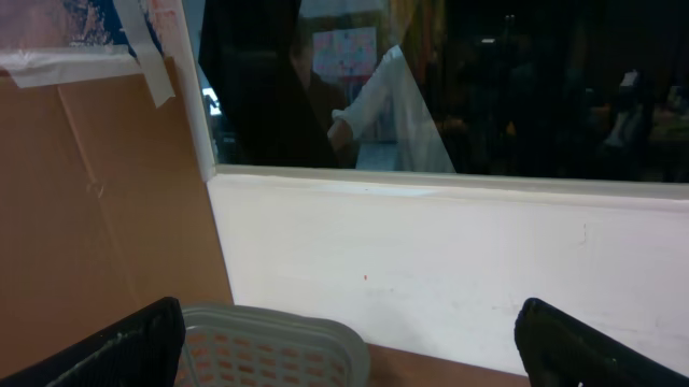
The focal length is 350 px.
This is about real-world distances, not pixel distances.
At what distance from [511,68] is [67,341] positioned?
0.777 meters

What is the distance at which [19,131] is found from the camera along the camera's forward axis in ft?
1.445

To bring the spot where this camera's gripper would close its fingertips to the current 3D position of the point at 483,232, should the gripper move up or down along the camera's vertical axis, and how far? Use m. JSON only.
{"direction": "down", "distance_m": 0.031}

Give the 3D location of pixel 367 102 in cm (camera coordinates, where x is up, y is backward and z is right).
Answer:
(16.4, -62.6, 3.7)

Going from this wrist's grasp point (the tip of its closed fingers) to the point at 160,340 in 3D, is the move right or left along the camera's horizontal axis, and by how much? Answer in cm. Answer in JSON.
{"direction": "left", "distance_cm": 4.8}

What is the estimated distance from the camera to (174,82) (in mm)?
662

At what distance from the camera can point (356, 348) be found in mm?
399

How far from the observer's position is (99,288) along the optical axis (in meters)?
0.546

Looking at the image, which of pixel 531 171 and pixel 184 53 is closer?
pixel 531 171

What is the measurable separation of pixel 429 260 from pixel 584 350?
59.0 cm

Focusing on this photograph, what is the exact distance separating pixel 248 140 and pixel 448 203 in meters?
0.432

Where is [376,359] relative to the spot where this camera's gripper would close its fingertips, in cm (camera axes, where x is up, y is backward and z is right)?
(-30.8, -62.5, 6.1)

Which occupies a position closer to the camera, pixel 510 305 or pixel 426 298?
pixel 510 305

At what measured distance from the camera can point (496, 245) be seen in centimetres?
58.6

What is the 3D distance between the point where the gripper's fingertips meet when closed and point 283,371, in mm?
420

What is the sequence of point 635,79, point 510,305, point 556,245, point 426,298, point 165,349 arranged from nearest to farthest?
point 165,349, point 635,79, point 556,245, point 510,305, point 426,298

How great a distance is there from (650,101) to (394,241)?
0.434 metres

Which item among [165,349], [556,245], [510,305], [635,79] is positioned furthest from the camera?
[510,305]

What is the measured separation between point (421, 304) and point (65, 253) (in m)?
0.594

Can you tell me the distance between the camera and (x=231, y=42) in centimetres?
67.8

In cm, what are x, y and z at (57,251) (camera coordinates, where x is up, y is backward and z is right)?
(-8.0, -48.8, -40.8)

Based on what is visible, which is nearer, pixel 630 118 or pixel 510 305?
pixel 630 118

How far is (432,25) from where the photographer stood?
1.792ft

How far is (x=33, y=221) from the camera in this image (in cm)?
46.0

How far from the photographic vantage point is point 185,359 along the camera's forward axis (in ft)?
1.557

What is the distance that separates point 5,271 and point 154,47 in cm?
41.1

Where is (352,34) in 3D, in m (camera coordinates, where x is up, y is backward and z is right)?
(0.272, -0.594, 0.009)
